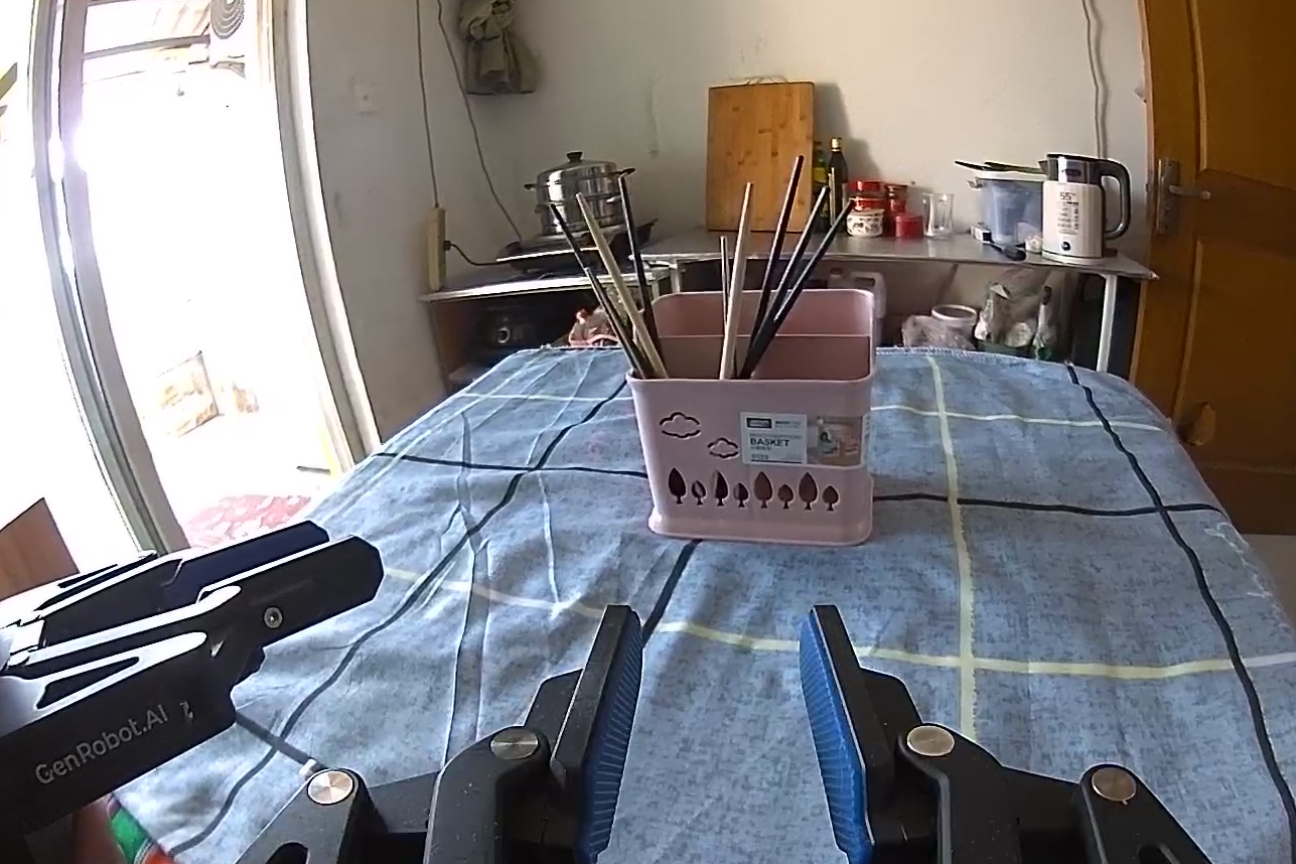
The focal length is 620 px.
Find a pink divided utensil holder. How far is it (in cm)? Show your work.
Pixel: (778, 441)
Opposite edges: (636, 417), (868, 417)
Apparent size = 868 − 636 = 232 px
Real size ≈ 13.8 cm
Distance = focal length × real size / apparent size = 620 × 13.8 / 232 = 36.9 cm
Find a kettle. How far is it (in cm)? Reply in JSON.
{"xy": [1074, 195], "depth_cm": 103.8}
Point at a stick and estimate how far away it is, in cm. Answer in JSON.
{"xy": [656, 354], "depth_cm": 37.1}
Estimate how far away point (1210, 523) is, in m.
0.333
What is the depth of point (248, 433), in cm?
269.6
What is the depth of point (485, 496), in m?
0.466
